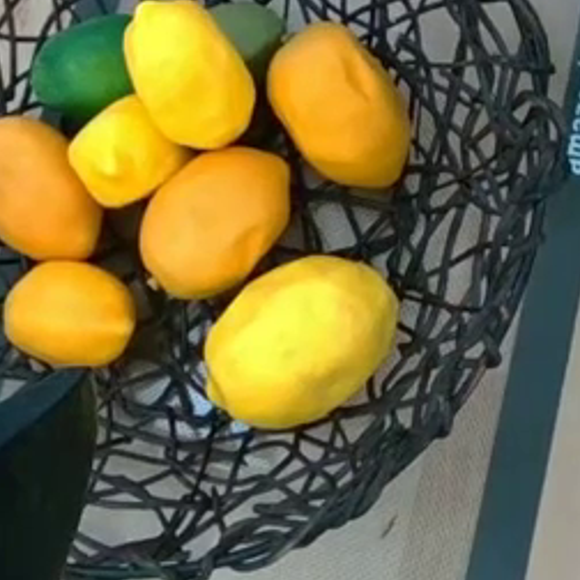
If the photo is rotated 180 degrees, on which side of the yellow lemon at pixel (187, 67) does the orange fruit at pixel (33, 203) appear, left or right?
right

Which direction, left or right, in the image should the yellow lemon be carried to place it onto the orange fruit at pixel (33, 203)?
left

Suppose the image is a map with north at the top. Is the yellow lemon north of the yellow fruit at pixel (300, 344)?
yes

